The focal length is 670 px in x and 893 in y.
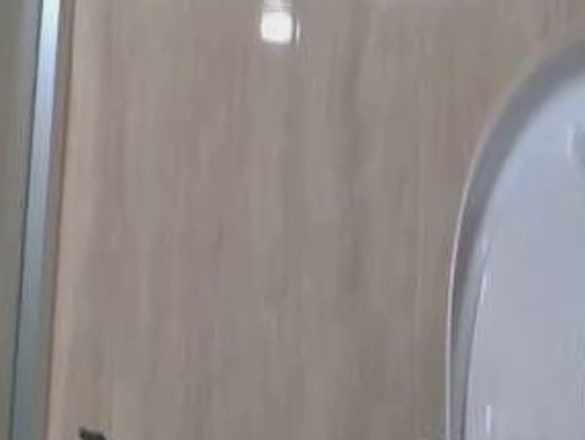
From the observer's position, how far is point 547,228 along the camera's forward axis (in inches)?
20.22

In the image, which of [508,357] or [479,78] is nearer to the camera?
[508,357]

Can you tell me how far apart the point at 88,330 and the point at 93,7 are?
0.306m

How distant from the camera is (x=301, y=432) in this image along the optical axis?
73.5 cm

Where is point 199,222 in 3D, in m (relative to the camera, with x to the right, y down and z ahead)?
(-0.112, 0.003, 0.777)

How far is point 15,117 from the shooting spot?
2.511ft

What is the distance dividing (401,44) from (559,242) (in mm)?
355

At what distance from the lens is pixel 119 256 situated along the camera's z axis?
77.2 centimetres

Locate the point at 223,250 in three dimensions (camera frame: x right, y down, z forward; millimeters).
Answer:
(-83, 28, 771)

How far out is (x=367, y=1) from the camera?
0.823 meters

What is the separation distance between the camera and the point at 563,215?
0.516 m

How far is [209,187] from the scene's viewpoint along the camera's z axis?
784 mm

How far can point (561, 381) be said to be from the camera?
455 mm

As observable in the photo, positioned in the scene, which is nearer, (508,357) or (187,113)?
(508,357)

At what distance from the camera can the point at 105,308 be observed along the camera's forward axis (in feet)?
2.501

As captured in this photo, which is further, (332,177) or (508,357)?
(332,177)

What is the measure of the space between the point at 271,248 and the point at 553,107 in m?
0.330

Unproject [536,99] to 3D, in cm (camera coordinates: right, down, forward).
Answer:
(19.7, -7.3, 56.4)

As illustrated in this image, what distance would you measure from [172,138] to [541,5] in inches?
17.86

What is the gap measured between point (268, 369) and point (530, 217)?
33.4 centimetres

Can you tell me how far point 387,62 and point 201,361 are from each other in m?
0.343
